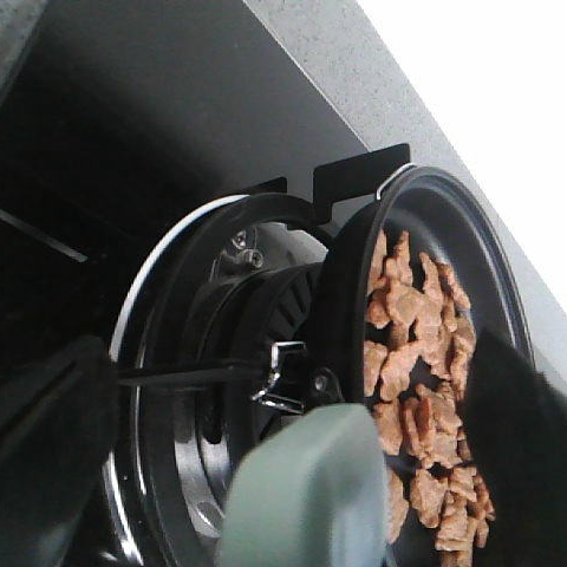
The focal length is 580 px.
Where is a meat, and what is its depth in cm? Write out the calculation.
Position in the image: (384, 412)
Edge pixels: (386, 402), (390, 454)
Span in pixels = √((390 − 386)² + (454 − 402)²) = 52 px
Physical span ≈ 1.6 cm
Depth = focal length × physical span ÷ span in pixels = 580 × 1.6 ÷ 52 = 17.8 cm
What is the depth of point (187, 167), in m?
0.23
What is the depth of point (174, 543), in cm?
18.0
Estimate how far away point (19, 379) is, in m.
0.08
